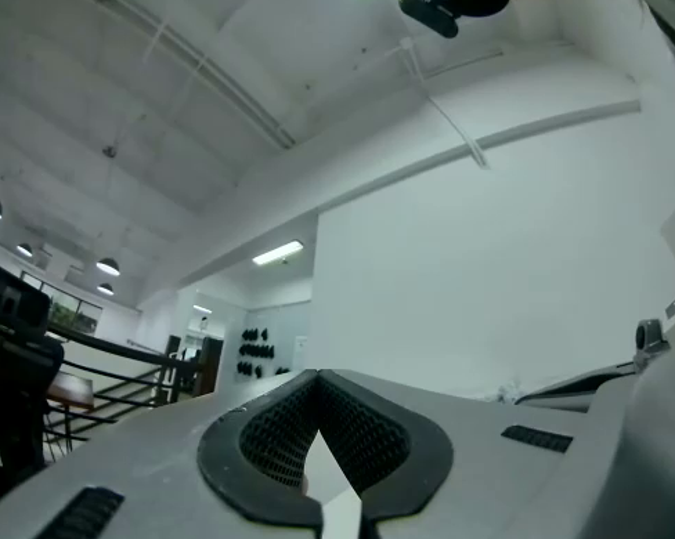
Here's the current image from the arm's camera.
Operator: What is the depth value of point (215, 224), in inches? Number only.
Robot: 96.1
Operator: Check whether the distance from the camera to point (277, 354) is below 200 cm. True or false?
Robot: False
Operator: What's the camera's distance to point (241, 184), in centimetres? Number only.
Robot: 249.2
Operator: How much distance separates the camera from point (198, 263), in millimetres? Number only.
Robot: 2235
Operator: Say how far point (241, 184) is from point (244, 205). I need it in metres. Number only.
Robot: 0.622
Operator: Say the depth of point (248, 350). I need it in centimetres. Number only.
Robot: 368.3
